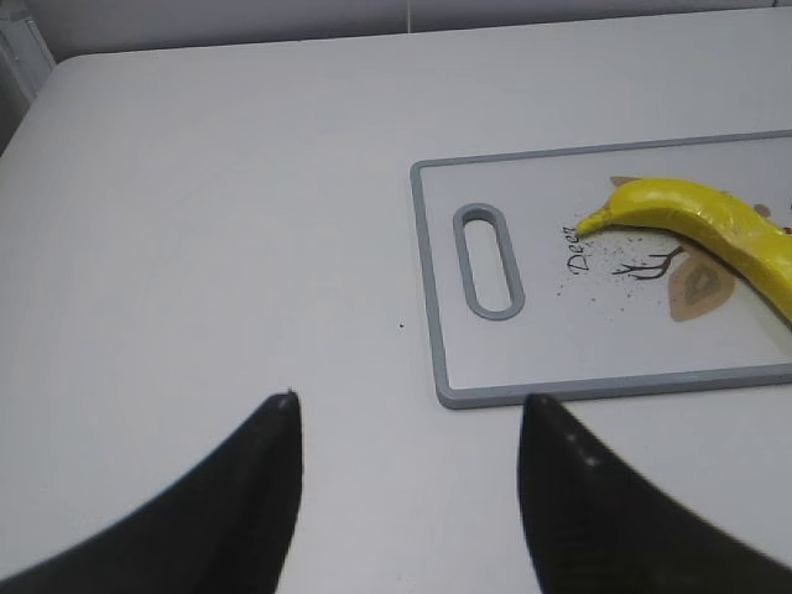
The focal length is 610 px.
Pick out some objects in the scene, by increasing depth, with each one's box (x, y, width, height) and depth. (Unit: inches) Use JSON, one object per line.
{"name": "gray cutting board", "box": [411, 131, 381, 277], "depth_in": 16.2}
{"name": "yellow banana", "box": [577, 178, 215, 144], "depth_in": 16.3}

